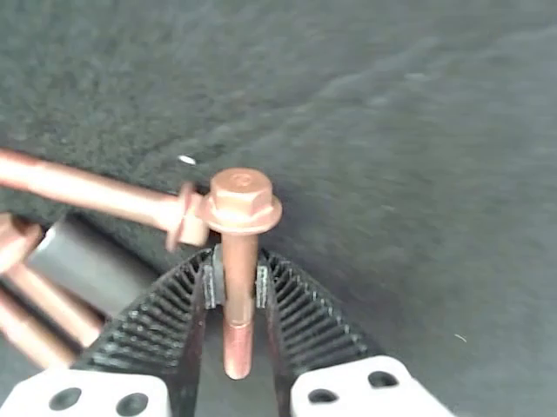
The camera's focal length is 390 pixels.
- Let me know how far beyond the spot at [67, 373] the loose sleeve @ [91, 270] sits along the viewing direction. [m] Round it.
- ~0.06 metres
- How far is the loose sleeve @ [91, 270] from the spot at [203, 55]? [m] Round it.
- ~0.08 metres
- What's the distance between the copper bolt @ [238, 208] and the black table @ [417, 129]? [m] Round it.
- ~0.06 metres
- what is distance between the spot at [67, 373] and the spot at [231, 97]
[m] Round it.
- ~0.08 metres
- In terms of depth, which comes first from the camera: the black table @ [417, 129] or the spot at [451, 271]?
- the black table @ [417, 129]
- Tell me how far into the scene the copper bolt @ [238, 208] sits, measured from the camera. [m] Round it.
- ~0.10 metres
